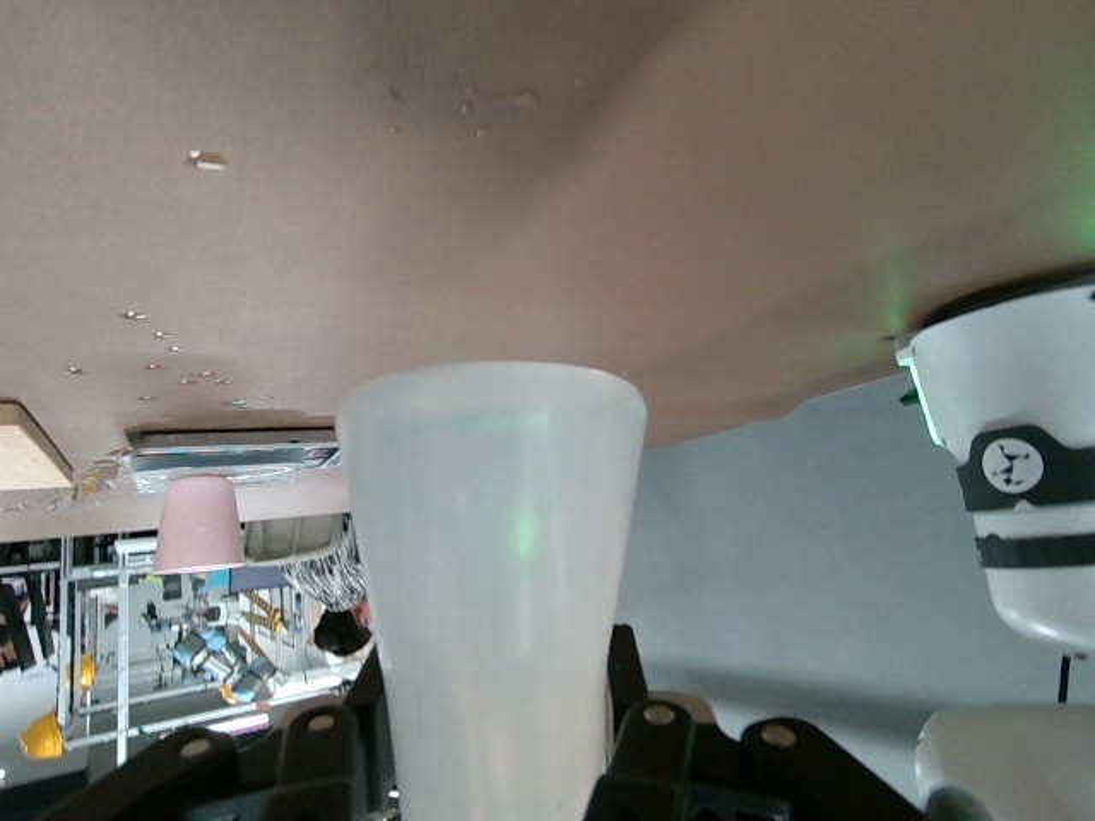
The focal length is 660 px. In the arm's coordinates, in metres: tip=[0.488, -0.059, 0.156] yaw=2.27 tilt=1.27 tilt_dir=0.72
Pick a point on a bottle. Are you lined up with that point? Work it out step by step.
Bottle: at (495, 584)
Spot straight below the gripper: (460, 88)
Error right in the image ≈ 0.002 m
Error up in the image ≈ 0.049 m, ignoring height (the point only appears below the landing spot because of the viewpoint)
Image right, in the arm's axes = (cos(yaw), sin(yaw)) = (cos(2.27), sin(2.27)) = (-0.644, 0.765)
Image up, in the arm's axes = (-sin(yaw), cos(yaw)) = (-0.765, -0.644)
Move = error right · image right + error up · image up = 0.002 · (-0.644, 0.765) + 0.049 · (-0.765, -0.644) = (-0.039, -0.030) m
Target = tip + move = (0.488, -0.059) + (-0.039, -0.030) = (0.449, -0.089) m
Length of the move = √((-0.039)² + (-0.030)²) = 0.049 m
Lined up (within 0.02 m)? 0.049 ≥ 0.02, so no
